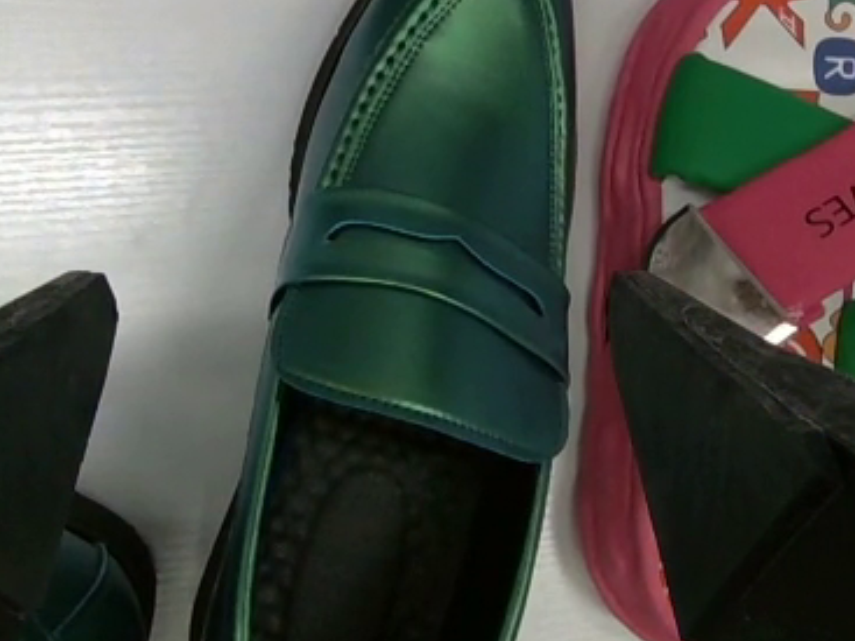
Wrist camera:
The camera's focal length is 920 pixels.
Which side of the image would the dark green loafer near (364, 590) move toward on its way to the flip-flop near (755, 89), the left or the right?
right

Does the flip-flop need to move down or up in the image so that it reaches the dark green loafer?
down

